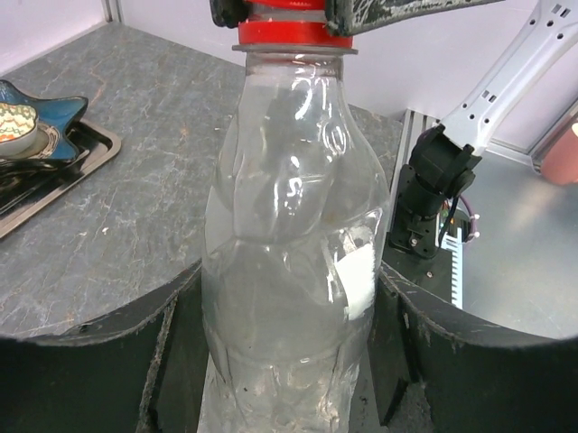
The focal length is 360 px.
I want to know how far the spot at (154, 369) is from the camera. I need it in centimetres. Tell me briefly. The camera is separated from the spot at (154, 369) by 8.0 centimetres.
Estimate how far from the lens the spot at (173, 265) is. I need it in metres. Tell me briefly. The range from the camera to the spot at (173, 265) is 0.446 metres.
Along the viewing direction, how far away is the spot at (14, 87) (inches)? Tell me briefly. The z-distance from the camera to the spot at (14, 87) is 21.2 inches.
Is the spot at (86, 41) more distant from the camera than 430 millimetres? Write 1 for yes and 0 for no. 1
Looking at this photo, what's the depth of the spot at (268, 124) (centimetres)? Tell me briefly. The spot at (268, 124) appears at a camera distance of 8.0 centimetres.
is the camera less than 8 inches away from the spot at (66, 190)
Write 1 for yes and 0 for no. 0
